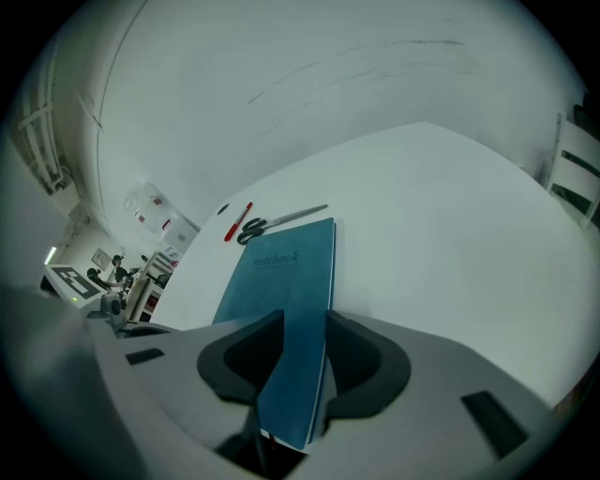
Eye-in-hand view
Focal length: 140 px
Prompt: Quick one: depth of the notebook at [287, 273] in centimeters?
Response: ~14.4 cm

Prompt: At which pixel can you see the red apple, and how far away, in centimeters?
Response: I don't see the red apple anywhere in the frame.

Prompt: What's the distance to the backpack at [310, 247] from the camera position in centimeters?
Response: I don't see any backpack in this image.

